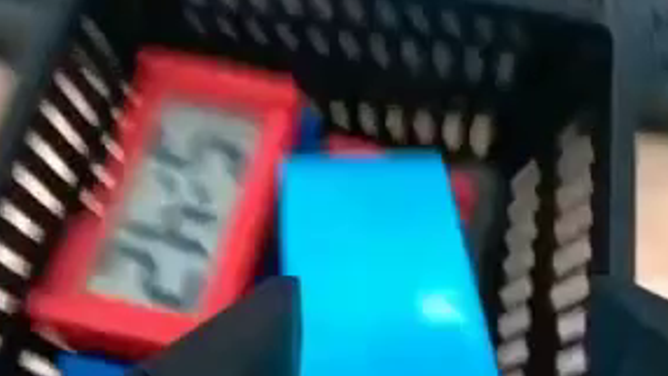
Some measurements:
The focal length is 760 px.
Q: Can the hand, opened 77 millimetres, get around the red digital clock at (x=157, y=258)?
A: Yes
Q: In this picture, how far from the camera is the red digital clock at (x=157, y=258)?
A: Approximately 147 millimetres
